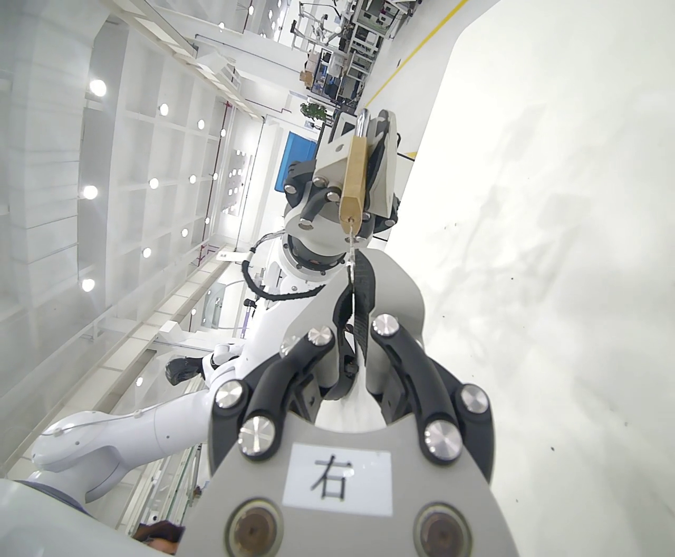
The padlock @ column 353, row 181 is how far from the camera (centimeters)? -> 11.5
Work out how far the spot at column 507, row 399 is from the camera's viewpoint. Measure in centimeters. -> 21.0
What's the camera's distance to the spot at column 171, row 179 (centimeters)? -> 444.3
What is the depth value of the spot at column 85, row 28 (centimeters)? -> 222.3
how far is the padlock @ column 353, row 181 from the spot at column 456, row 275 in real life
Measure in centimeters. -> 25.4
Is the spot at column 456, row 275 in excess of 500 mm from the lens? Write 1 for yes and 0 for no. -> 0
